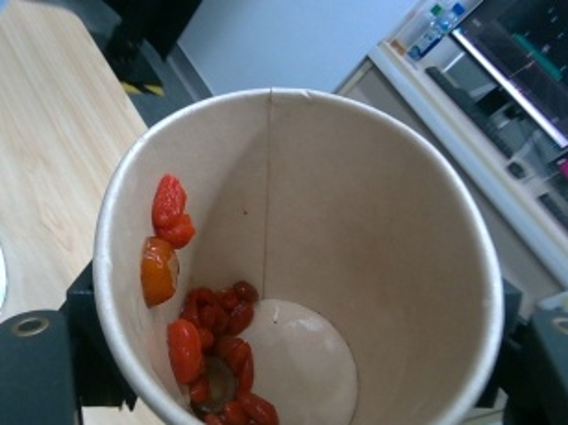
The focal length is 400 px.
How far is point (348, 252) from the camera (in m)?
0.129
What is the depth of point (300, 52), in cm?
150.8
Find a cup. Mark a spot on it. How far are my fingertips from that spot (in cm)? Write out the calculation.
Where the fingertips would meet: pixel (271, 245), depth ≈ 11.2 cm
Cup: pixel (293, 268), depth ≈ 15.2 cm
Ahead = object depth − fingertip depth = 15.2 − 11.2 = 4.0 cm
Right of the fingertips ≈ 1.2 cm
Down from the fingertips ≈ 1.1 cm
Straight-line distance = √(ahead² + right² + down²) = √(4.0² + 1.2² + 1.1²) = 4.3 cm
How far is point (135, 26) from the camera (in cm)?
156.5
